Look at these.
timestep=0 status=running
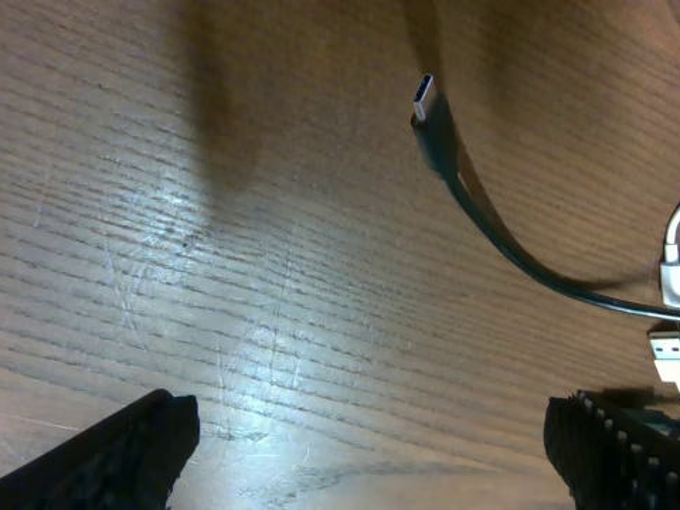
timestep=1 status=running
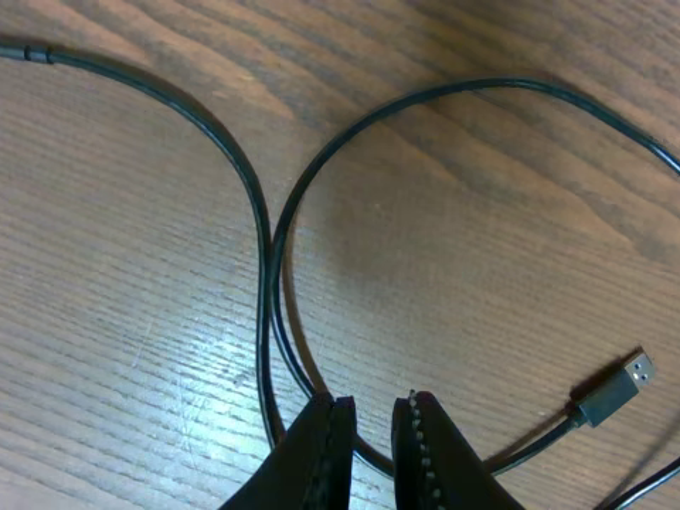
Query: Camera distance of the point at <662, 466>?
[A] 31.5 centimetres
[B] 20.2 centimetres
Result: [B] 20.2 centimetres
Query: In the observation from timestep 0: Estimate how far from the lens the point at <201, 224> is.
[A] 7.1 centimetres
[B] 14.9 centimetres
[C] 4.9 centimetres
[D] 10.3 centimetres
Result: [B] 14.9 centimetres
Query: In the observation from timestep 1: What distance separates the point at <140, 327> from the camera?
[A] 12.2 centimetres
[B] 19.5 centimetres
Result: [B] 19.5 centimetres
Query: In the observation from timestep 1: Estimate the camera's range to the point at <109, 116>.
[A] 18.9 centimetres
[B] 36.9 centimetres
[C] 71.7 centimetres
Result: [A] 18.9 centimetres
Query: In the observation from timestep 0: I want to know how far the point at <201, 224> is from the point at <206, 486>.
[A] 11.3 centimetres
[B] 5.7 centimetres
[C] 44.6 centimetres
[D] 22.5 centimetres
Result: [A] 11.3 centimetres
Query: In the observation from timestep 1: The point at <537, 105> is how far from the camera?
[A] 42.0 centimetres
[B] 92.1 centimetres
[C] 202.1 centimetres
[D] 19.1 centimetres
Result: [D] 19.1 centimetres
